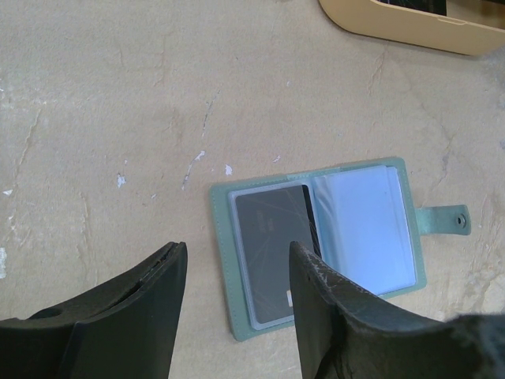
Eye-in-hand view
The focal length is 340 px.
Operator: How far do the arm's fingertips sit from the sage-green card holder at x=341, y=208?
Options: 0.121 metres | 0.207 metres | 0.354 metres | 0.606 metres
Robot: 0.121 metres
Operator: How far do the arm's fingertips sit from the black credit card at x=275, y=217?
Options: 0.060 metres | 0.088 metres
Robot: 0.088 metres
